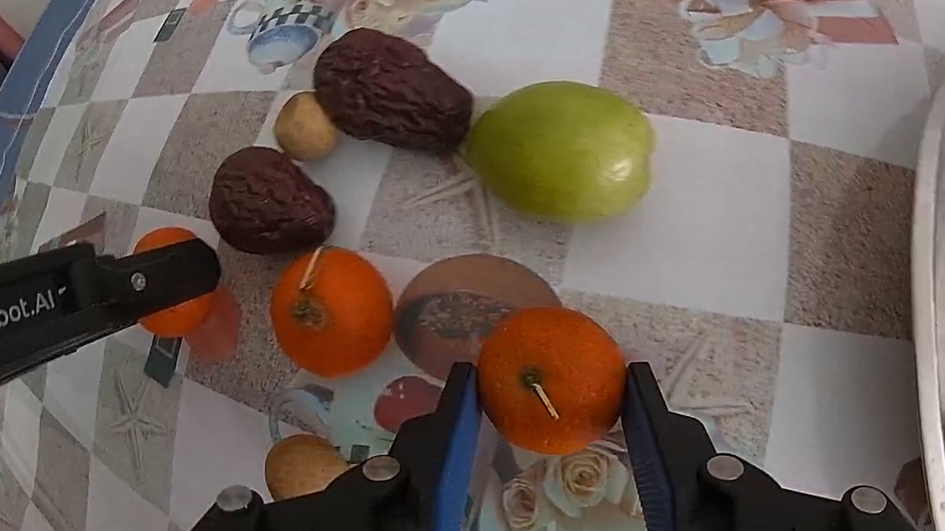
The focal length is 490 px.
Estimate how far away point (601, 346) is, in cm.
11.1
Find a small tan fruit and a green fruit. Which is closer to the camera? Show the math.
Small tan fruit: pixel (306, 132), depth ≈ 14.5 cm
Green fruit: pixel (563, 149), depth ≈ 11.9 cm
Comparison: 11.9 < 14.5
Closer to the camera: green fruit
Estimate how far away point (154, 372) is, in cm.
14.7
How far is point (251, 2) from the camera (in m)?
0.201
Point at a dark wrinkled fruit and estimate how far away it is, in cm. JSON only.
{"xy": [266, 208], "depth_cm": 13.3}
